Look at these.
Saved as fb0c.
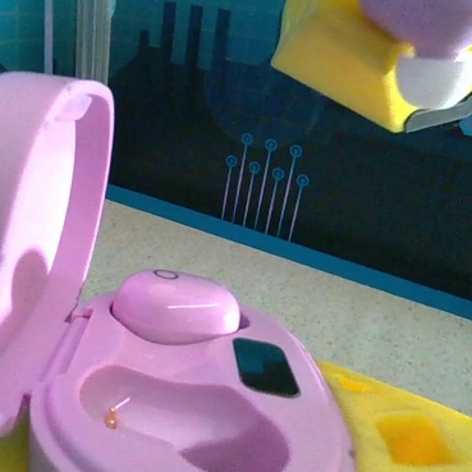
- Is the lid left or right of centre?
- left
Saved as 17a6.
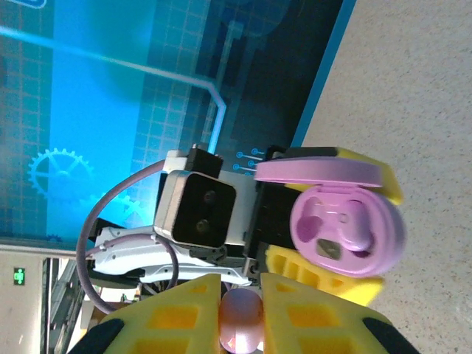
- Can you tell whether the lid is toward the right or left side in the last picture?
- right
